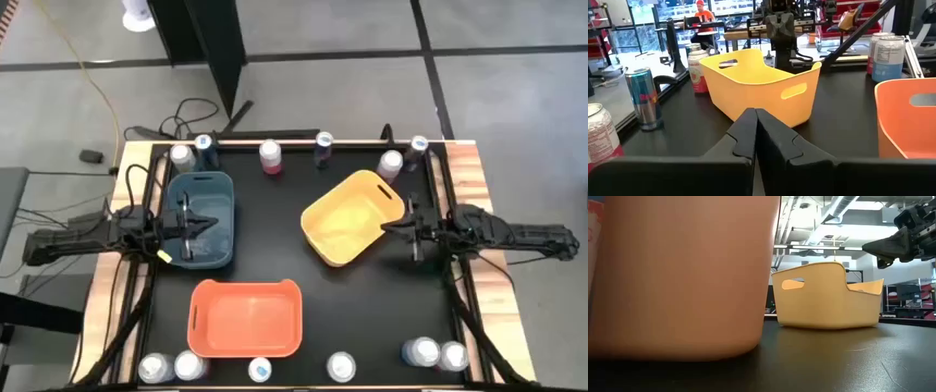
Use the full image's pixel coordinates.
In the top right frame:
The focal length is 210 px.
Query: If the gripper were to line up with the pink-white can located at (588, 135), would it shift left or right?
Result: left
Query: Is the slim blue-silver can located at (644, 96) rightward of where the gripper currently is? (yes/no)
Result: no
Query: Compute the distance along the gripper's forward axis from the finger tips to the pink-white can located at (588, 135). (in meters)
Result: 0.137
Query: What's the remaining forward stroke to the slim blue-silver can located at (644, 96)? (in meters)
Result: 0.311
